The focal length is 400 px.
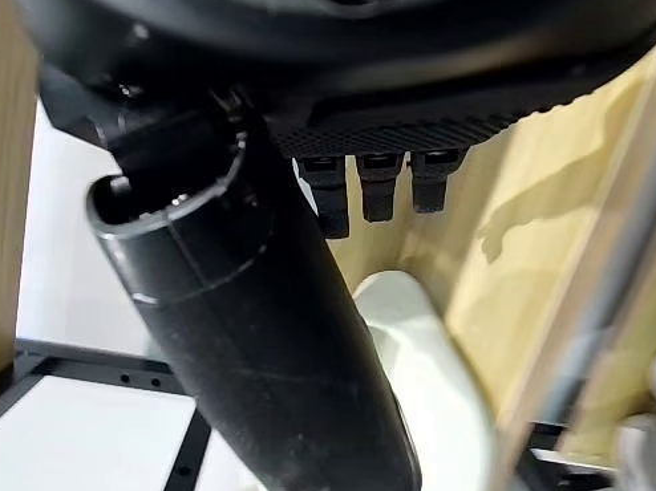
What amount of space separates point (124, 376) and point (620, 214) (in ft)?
1.619

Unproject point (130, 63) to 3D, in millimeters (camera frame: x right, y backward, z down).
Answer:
(-24, -49, -22)

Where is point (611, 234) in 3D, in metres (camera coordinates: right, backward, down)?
(0.110, -0.155, -0.004)

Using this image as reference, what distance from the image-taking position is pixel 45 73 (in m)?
0.055

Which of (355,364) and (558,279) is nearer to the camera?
(355,364)

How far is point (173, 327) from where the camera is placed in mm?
59

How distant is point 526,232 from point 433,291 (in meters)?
0.089

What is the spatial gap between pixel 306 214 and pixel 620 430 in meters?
0.613

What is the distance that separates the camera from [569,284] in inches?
6.35

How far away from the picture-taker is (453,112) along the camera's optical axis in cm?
6.2

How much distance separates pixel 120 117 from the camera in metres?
0.054

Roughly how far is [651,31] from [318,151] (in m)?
0.051

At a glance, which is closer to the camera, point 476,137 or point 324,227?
point 476,137

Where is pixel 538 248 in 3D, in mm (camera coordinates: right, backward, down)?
(95, -181, 1)

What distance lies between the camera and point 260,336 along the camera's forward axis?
0.202 feet

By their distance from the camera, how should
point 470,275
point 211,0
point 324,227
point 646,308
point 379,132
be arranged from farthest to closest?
point 646,308
point 470,275
point 324,227
point 379,132
point 211,0

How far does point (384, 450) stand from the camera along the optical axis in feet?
0.267

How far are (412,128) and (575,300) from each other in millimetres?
135

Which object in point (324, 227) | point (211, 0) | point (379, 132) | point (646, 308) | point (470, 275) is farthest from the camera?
point (646, 308)

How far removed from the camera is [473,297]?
221 millimetres

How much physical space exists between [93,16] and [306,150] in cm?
3.9

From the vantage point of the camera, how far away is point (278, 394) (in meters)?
0.067

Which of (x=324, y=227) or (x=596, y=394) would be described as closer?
(x=324, y=227)
